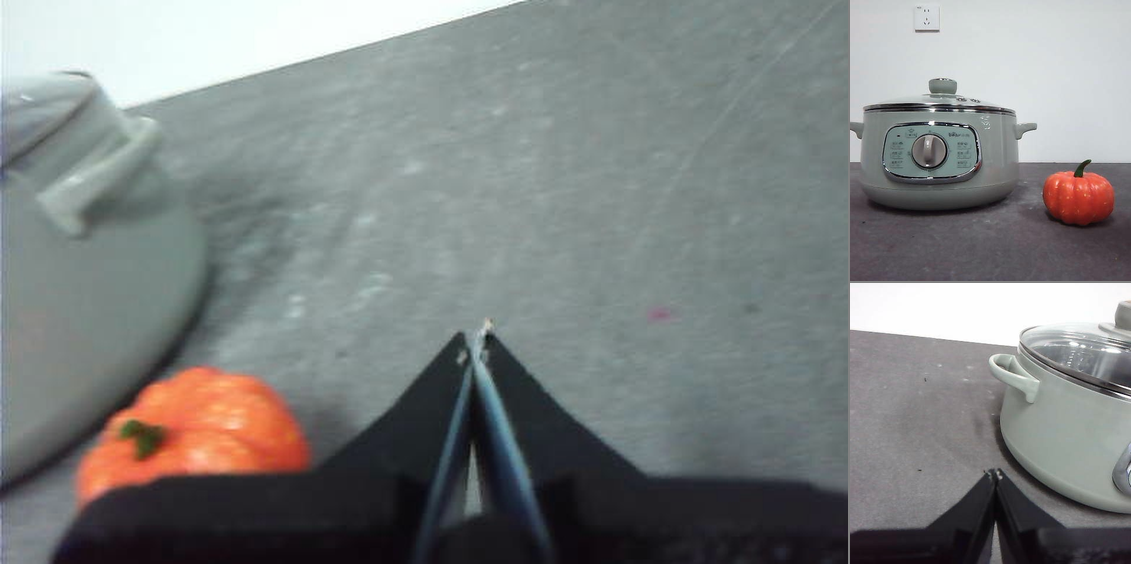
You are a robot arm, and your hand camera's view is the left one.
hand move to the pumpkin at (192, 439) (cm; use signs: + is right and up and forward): -10.1, -8.6, +7.7
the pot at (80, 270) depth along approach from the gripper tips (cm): 16.1
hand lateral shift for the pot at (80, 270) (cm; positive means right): -18.3
